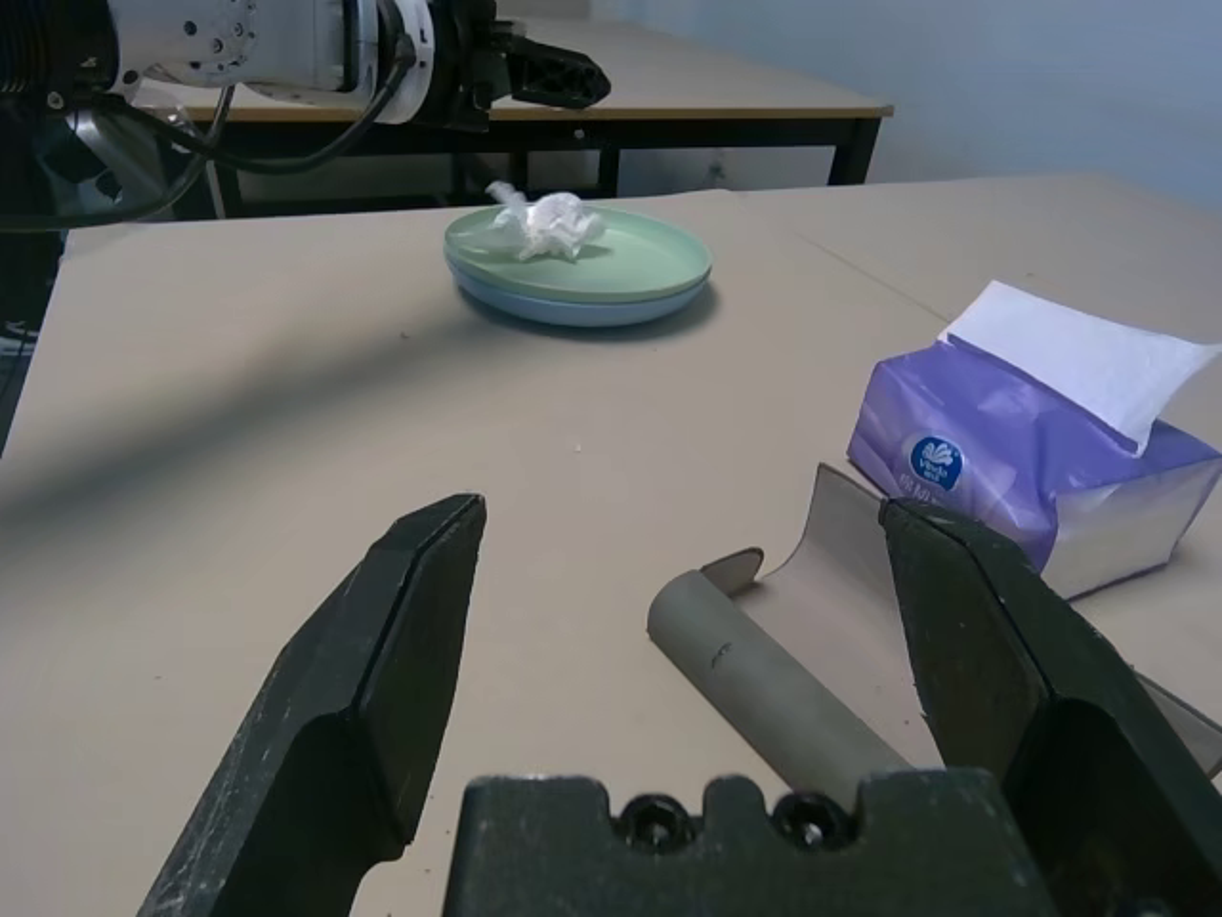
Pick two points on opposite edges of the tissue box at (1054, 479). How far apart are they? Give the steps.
Actual size ~ 14.6 cm
Opposite edges: (869, 386), (1176, 540)
Size in the image = sqrt((1176 - 869)**2 + (540 - 386)**2) = 343 px
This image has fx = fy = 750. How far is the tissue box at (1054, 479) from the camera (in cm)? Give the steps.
Distance from the camera = focal length * actual size / size in the image = 750 * 14.6 / 343 = 31.9 cm
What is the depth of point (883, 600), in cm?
28.7
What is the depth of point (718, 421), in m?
0.41
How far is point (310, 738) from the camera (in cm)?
7.2
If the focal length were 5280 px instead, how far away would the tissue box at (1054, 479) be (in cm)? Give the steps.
Distance from the camera = focal length * actual size / size in the image = 5280 * 14.6 / 343 = 224.7 cm
